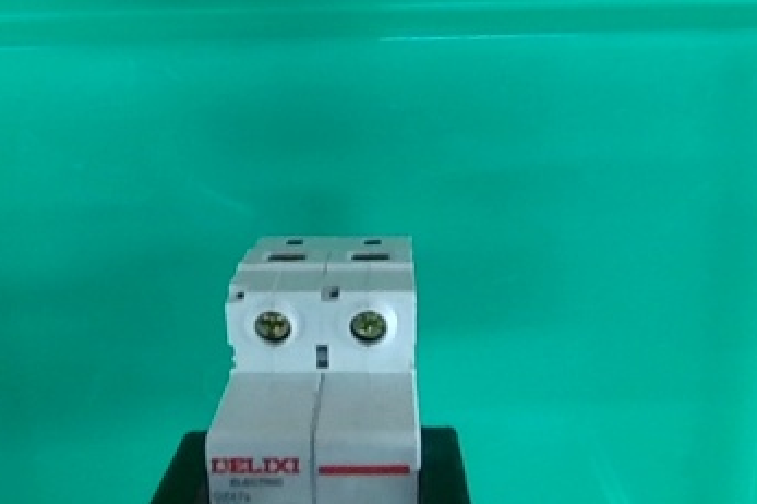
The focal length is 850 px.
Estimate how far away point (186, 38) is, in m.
0.232
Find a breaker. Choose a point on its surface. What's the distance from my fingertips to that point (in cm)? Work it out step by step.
Where the fingertips would meet: pixel (318, 474), depth: about 16.4 cm
Breaker: pixel (313, 452), depth: about 14.0 cm
Ahead = object depth - fingertip depth = 14.0 - 16.4 = -2.4 cm
Right of the fingertips: about 0.1 cm
Down from the fingertips: about -1.2 cm
Total distance = sqrt(ahead^2 + right^2 + down^2) = sqrt((-2.4)^2 + 0.1^2 + (-1.2)^2) = 2.7 cm
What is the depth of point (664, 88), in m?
0.243
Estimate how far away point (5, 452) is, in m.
0.271
